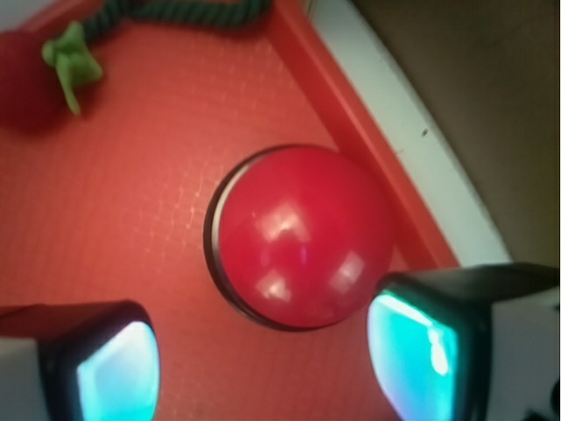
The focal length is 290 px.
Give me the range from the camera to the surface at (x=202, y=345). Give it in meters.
0.141m.

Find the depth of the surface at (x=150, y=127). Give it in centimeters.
14.9cm.

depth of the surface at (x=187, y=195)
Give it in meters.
0.147m.

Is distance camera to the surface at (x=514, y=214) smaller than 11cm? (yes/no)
No.

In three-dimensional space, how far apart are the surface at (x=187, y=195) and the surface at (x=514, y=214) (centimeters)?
17.3cm.

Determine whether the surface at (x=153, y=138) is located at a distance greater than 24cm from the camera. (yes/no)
No.

